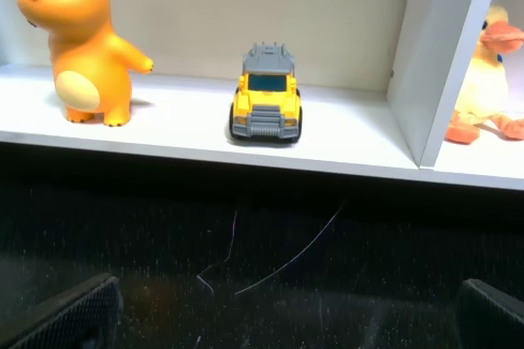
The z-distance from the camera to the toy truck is 0.287 metres.
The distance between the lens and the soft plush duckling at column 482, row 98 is 0.332 metres.
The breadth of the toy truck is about 0.053 metres.
